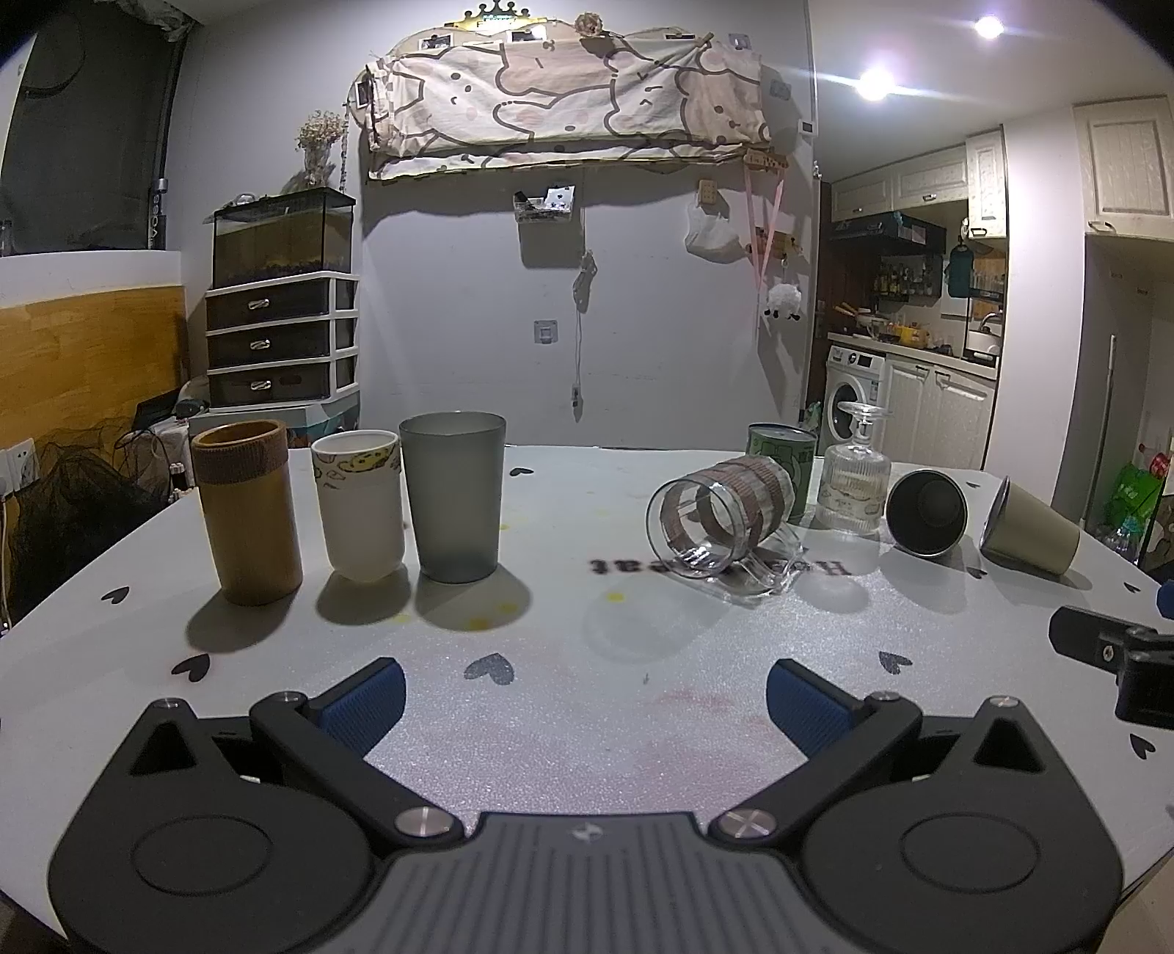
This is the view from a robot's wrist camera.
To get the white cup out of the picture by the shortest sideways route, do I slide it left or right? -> left
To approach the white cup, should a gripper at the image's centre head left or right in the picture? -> left
